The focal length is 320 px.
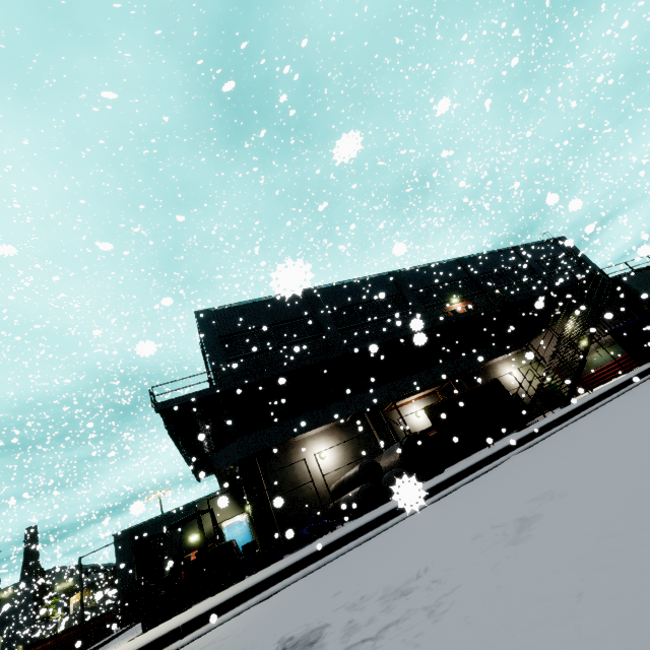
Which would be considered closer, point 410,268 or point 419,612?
point 419,612

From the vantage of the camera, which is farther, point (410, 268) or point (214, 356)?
point (410, 268)

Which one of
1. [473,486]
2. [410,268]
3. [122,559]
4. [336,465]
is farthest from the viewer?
[410,268]

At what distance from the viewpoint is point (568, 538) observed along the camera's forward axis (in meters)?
2.03

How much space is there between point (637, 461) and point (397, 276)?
85.4ft

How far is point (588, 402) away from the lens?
9.90m

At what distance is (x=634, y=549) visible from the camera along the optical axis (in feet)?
5.21

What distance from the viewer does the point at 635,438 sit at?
12.2 ft

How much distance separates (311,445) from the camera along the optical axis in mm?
18750

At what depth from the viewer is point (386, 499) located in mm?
12672

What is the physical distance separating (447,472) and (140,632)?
11.6 metres

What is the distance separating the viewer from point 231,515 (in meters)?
22.8

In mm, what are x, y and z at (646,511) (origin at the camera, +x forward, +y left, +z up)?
(1887, -1866, -1082)

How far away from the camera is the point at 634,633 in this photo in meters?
1.11

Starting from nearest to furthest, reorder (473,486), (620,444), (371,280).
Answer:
(620,444) → (473,486) → (371,280)

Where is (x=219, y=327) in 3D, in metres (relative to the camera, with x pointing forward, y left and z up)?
(21.98, 7.11, -0.17)

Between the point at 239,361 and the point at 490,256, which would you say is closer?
the point at 239,361

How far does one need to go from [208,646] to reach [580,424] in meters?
8.64

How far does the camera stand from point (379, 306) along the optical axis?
26172 millimetres

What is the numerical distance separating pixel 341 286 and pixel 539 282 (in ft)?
58.8

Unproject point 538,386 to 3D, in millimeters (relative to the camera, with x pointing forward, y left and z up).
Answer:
(18125, -11923, -3427)

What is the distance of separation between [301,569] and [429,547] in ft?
12.7

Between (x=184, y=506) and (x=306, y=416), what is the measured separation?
12.2 m
